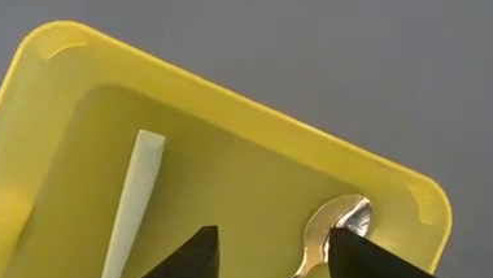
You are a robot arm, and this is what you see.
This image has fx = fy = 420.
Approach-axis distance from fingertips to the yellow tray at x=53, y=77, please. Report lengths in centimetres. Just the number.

8.9

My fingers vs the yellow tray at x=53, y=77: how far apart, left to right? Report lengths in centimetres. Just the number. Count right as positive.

-9.1

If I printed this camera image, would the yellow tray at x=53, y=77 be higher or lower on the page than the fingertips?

higher

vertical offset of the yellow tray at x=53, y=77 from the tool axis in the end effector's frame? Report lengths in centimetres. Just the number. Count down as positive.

-3.2

